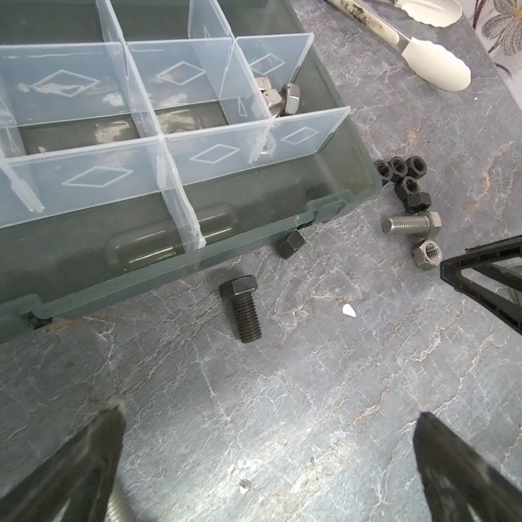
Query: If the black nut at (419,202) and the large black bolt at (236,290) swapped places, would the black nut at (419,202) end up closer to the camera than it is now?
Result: Yes.
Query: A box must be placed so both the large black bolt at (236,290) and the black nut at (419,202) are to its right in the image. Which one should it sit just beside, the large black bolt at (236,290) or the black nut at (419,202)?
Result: The large black bolt.
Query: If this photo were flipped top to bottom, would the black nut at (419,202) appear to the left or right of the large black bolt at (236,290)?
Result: Right.
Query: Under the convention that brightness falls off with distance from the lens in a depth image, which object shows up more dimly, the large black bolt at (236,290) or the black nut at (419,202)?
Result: The black nut.
